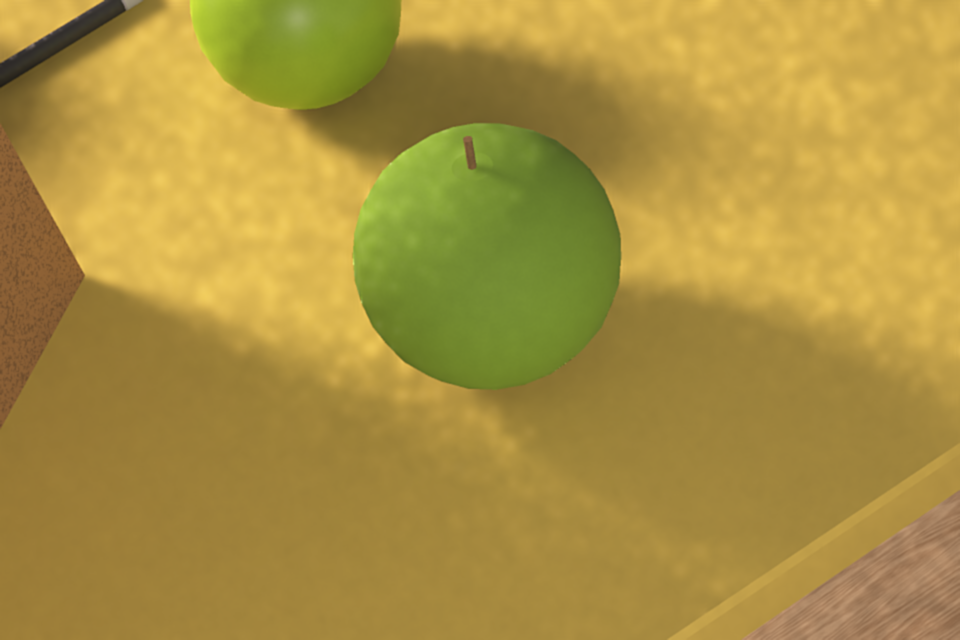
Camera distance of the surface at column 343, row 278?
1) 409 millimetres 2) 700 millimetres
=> 1) 409 millimetres
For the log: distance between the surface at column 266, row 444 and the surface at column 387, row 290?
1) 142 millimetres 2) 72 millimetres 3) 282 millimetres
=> 2) 72 millimetres
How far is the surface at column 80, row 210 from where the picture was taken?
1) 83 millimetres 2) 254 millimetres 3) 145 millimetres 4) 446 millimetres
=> 4) 446 millimetres
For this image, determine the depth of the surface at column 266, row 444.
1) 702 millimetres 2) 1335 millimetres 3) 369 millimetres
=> 3) 369 millimetres
